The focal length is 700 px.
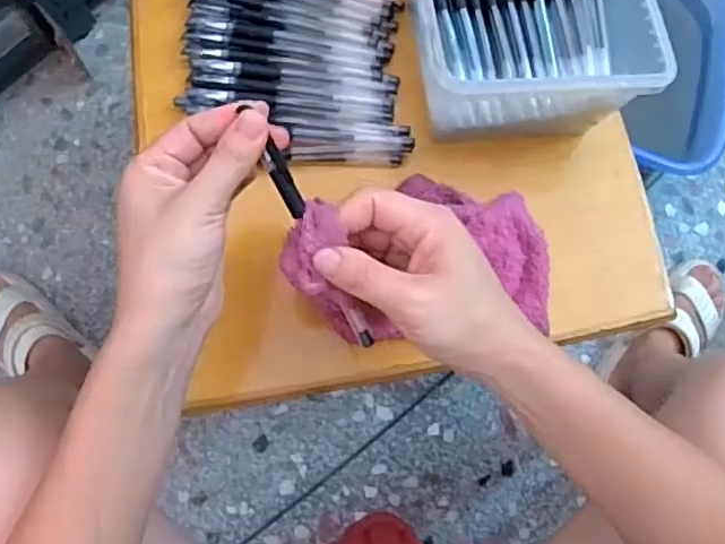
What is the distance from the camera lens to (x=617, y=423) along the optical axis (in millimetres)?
342

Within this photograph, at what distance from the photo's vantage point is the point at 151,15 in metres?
0.487

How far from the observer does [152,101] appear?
47.6 centimetres

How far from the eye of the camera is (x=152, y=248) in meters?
0.311

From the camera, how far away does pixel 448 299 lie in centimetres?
34.0

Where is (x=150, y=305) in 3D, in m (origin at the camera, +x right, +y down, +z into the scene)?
(-0.098, 0.016, 0.311)

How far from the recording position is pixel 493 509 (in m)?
0.827

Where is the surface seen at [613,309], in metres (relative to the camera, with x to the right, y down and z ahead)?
(0.179, 0.027, 0.474)

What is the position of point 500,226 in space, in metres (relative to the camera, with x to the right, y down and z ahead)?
(0.091, -0.029, 0.453)

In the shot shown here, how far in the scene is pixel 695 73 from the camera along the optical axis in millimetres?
888

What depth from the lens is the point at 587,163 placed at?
497mm

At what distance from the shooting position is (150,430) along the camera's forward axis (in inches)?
12.98
